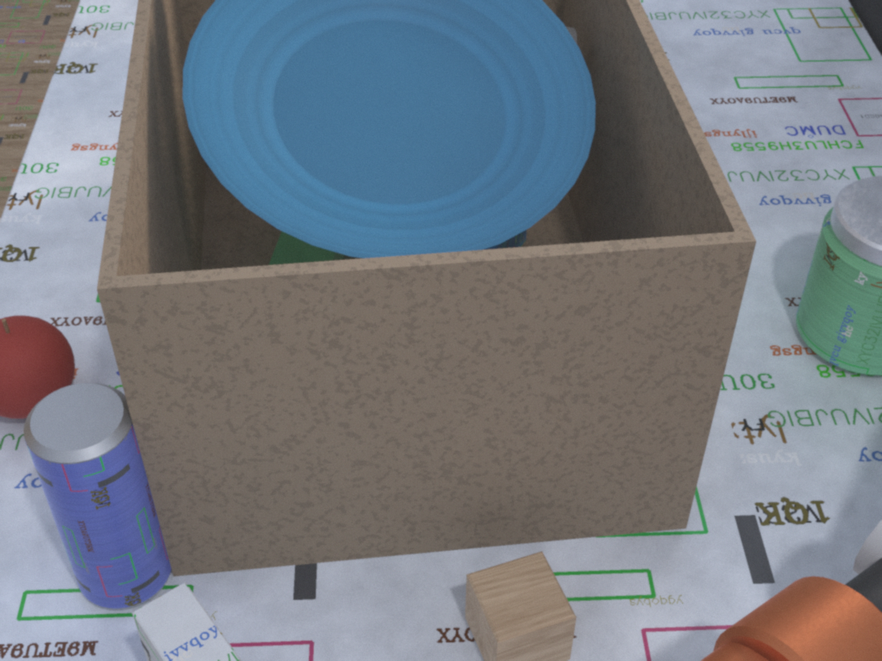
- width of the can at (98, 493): 1.9 inches
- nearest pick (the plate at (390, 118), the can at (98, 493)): The can
